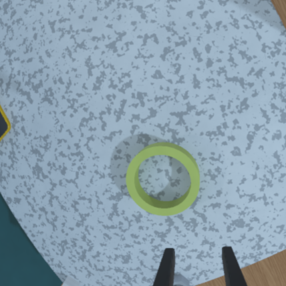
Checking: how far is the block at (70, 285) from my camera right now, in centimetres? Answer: About 42.9 centimetres from the camera.
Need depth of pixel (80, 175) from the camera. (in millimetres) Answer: 390 millimetres or so.
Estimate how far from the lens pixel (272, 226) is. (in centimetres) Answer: The camera is 34.3 centimetres from pixel (272, 226).
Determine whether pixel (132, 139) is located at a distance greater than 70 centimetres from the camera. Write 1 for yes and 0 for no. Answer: 0
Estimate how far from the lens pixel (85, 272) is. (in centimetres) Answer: I'd estimate 43.6 centimetres.
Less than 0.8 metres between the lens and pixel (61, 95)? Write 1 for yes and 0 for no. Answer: 1
